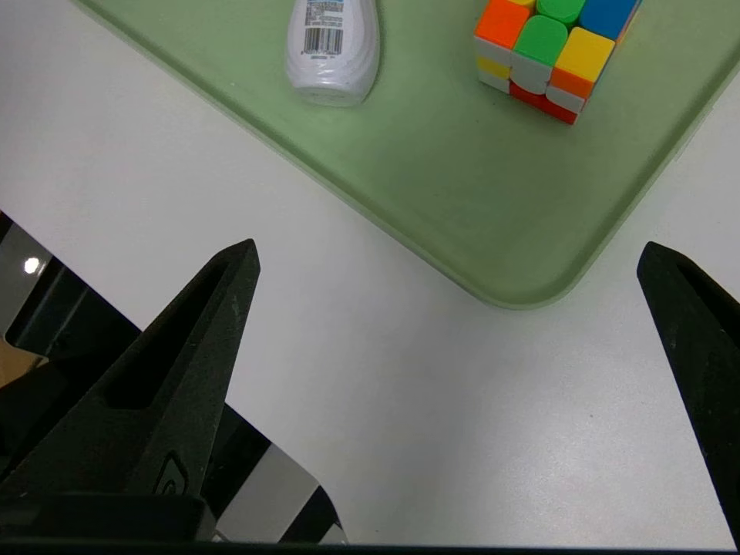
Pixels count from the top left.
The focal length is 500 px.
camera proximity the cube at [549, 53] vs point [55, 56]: the cube at [549, 53]
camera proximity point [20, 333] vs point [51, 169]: point [51, 169]
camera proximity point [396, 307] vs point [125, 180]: point [396, 307]
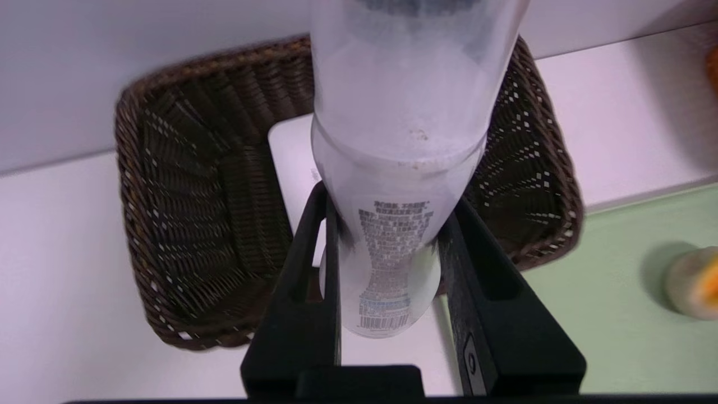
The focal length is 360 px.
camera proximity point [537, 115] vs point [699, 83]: point [537, 115]
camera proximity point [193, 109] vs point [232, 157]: point [193, 109]
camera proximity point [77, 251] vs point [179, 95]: point [179, 95]
